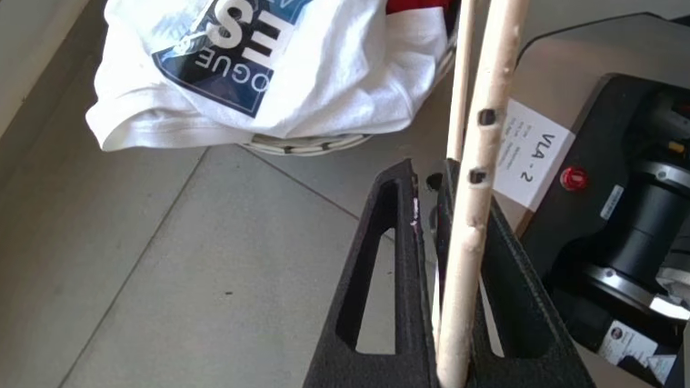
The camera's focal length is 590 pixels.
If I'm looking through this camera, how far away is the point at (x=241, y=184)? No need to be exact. 92cm
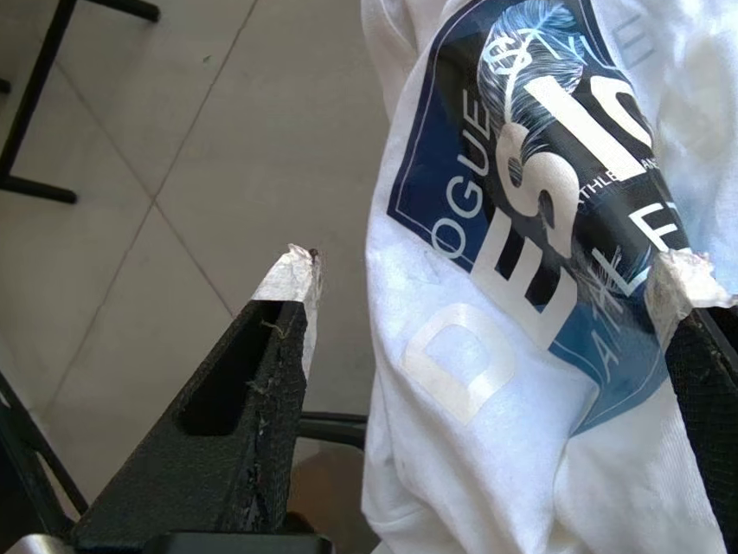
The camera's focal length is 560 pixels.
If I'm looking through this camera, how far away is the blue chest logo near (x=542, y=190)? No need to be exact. 16cm
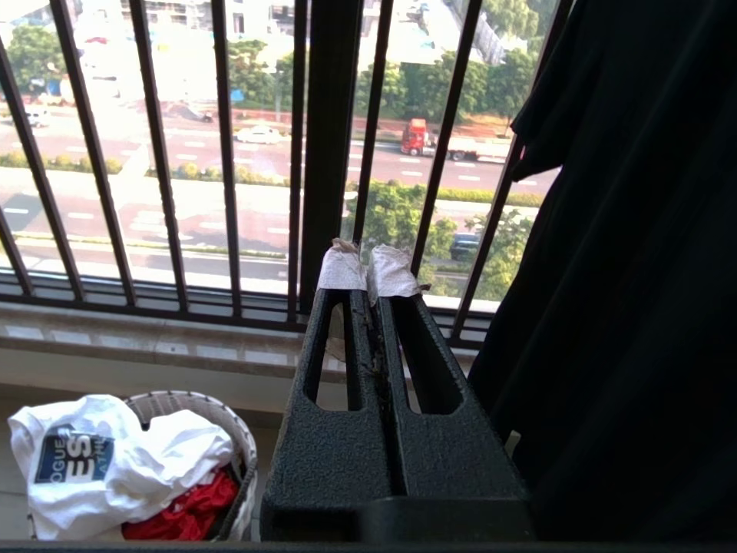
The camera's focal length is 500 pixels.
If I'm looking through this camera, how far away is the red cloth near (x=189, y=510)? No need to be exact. 78cm
